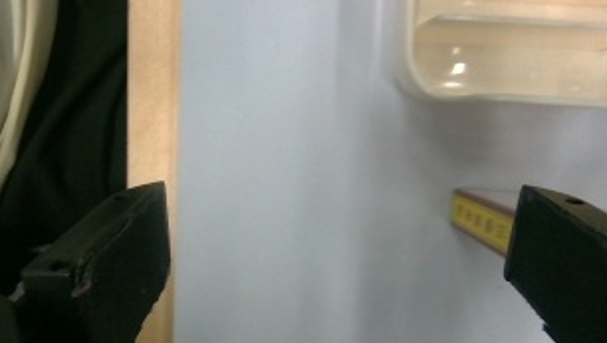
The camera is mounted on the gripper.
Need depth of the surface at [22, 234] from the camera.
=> Looks like 334 mm.
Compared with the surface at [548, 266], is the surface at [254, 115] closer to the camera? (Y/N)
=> N
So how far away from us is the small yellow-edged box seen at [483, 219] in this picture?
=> Depth: 224 mm.
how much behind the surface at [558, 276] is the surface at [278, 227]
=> Close to 178 mm.
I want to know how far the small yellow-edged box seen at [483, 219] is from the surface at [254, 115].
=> The distance is about 137 mm.
